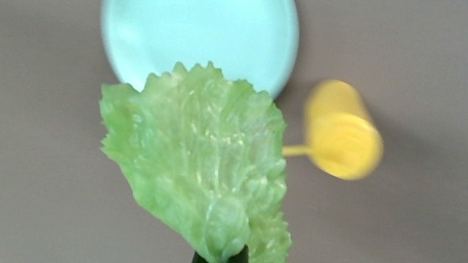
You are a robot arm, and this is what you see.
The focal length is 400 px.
Question: What's the actual width across the crinkled green lettuce leaf?
[A] 0.044 m [B] 0.099 m [C] 0.148 m [D] 0.066 m
Answer: D

